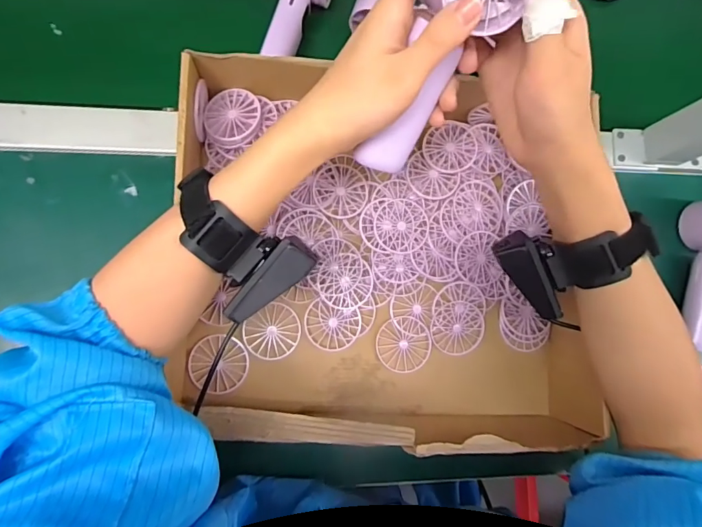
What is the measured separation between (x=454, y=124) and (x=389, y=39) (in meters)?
0.190

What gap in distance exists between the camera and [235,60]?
0.352 metres

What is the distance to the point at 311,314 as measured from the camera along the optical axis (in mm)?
392

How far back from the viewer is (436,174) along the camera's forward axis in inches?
16.14

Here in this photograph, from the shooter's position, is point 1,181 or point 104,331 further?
point 1,181

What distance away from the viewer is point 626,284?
0.998ft

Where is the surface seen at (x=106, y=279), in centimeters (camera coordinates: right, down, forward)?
(-14.7, 1.0, 26.3)

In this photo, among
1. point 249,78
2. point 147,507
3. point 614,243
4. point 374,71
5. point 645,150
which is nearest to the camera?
point 147,507

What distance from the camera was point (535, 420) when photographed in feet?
1.252

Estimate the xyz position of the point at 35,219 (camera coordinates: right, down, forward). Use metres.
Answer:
(-0.274, -0.039, 0.379)

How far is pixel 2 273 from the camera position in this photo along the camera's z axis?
37.4 cm

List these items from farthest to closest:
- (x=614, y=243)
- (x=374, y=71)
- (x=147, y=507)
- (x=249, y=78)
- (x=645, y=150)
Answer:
(x=645, y=150)
(x=249, y=78)
(x=614, y=243)
(x=374, y=71)
(x=147, y=507)

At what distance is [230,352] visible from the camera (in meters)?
0.382

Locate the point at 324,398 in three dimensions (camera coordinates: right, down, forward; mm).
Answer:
(-24, 120, 388)

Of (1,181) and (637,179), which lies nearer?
(1,181)

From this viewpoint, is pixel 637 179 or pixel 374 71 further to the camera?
pixel 637 179

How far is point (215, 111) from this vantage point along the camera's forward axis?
0.383 meters

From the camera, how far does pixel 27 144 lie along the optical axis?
0.395 meters

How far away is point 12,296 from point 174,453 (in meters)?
0.243

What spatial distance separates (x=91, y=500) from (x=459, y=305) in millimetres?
307

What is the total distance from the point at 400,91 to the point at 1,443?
0.893 feet

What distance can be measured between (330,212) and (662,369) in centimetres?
27.9

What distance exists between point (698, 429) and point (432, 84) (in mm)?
296
